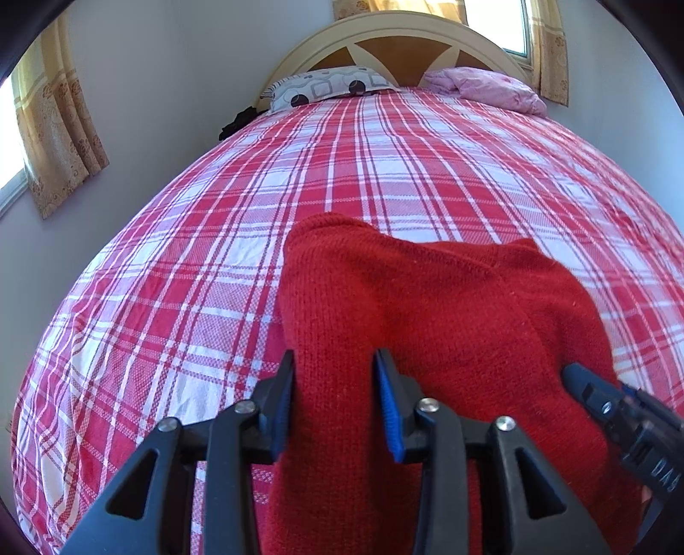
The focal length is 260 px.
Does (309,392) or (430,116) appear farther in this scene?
(430,116)

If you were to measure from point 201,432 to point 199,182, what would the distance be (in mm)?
435

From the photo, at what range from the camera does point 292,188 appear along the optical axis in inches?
11.73

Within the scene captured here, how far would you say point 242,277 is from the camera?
204 millimetres

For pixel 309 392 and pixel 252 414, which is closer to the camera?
pixel 252 414

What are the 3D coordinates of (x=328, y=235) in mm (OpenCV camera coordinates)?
(-4, -34, 156)

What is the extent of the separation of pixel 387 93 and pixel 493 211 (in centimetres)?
91.2

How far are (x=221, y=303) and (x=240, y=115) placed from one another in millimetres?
1407

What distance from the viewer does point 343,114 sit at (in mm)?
580

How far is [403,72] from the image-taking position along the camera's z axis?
3.013 ft

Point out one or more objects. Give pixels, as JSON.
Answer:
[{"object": "headboard", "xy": [393, 43]}]

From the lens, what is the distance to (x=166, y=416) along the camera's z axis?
12.8cm

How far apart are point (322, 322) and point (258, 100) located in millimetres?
1496

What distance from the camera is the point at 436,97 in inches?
28.73

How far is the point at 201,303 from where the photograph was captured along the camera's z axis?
189 millimetres

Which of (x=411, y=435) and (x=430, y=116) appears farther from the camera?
(x=430, y=116)

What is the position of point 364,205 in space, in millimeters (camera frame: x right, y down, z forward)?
(29, -85, 248)

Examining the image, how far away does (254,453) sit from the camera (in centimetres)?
6.1
